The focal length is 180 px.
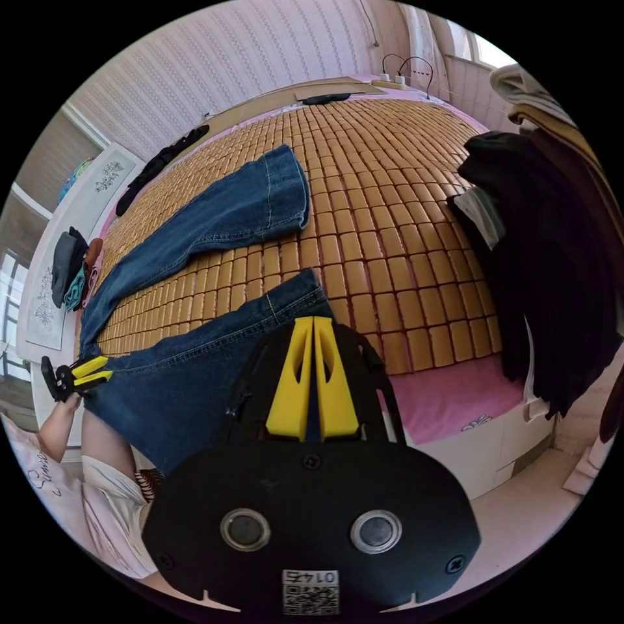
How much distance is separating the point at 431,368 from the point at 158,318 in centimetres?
33.3

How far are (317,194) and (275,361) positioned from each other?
20.2 centimetres

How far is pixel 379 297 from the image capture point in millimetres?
148

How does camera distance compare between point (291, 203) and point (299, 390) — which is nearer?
point (299, 390)

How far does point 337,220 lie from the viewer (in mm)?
176

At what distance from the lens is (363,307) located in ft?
0.488

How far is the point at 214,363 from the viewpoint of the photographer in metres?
0.174

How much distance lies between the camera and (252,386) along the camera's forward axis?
7.2 centimetres

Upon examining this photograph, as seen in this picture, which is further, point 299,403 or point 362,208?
point 362,208

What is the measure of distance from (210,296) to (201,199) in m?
0.224

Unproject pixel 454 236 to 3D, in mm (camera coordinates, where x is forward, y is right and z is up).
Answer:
(141, 144, 83)

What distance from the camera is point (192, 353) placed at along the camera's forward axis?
0.179 meters

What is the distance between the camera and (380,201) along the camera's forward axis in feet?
0.559

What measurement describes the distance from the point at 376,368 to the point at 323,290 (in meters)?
0.097

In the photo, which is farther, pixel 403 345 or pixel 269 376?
pixel 403 345

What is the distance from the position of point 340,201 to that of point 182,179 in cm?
49.7

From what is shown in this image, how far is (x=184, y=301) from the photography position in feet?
0.663

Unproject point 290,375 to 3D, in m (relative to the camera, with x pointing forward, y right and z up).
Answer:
(0.077, -0.009, -0.025)

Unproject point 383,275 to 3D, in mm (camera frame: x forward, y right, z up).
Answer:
(151, 63, 37)

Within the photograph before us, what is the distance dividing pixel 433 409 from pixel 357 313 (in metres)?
0.103

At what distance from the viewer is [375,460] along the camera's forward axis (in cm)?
4.3

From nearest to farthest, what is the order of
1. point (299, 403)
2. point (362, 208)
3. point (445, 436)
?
point (299, 403) < point (445, 436) < point (362, 208)

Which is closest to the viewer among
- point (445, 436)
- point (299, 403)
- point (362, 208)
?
point (299, 403)
